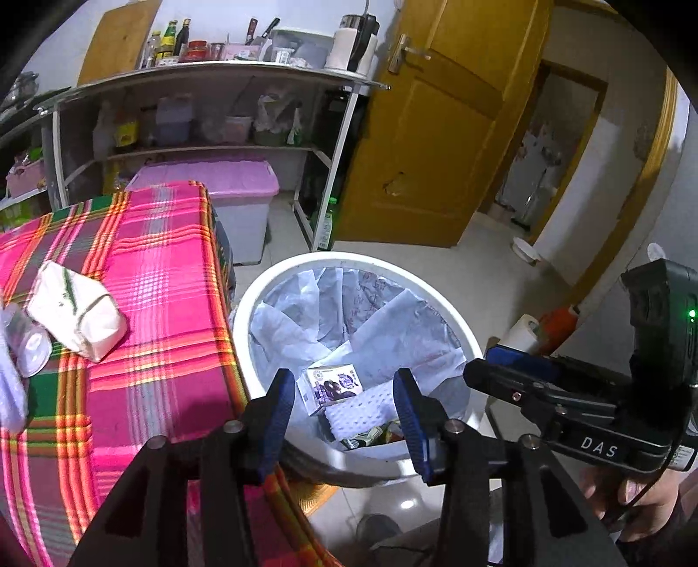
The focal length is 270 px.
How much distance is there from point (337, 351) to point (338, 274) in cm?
12.0

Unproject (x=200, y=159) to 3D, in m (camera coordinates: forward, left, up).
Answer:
(0.850, 0.591, 0.590)

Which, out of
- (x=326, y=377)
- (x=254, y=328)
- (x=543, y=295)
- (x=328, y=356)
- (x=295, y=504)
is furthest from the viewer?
(x=543, y=295)

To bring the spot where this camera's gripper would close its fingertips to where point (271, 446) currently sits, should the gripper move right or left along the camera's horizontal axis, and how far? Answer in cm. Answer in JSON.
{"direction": "left", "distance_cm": 2.4}

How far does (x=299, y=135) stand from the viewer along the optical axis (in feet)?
3.091

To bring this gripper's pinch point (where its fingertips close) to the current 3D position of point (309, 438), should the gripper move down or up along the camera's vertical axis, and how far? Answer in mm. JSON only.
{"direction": "down", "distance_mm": 49}

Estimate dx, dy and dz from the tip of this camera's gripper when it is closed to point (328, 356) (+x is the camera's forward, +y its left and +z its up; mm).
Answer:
(243, 25, -38)

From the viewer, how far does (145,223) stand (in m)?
0.220

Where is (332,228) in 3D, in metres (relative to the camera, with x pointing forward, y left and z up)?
(1.072, 0.057, 0.314)

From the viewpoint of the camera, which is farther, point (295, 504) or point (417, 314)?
point (417, 314)

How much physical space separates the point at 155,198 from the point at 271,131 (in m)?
0.837

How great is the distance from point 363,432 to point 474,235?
79.13 inches

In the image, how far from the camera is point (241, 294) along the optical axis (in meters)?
0.866

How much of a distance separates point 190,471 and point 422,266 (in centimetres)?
133.2

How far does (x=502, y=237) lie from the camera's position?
84.08 inches

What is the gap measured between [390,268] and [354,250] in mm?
919

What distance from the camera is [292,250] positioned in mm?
1114

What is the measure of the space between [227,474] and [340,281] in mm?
279

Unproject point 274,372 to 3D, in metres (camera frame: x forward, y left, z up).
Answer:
(0.276, 0.077, -0.072)

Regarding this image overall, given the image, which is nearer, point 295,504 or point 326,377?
point 295,504

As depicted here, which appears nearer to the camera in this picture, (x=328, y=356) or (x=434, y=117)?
(x=328, y=356)

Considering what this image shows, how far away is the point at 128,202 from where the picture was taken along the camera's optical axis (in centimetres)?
23.7

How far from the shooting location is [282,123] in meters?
0.874

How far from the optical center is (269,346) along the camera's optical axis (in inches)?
10.24

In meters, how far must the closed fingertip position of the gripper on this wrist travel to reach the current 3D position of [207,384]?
0.081

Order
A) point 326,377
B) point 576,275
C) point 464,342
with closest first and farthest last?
point 464,342 < point 326,377 < point 576,275

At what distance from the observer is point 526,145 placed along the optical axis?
200.4 cm
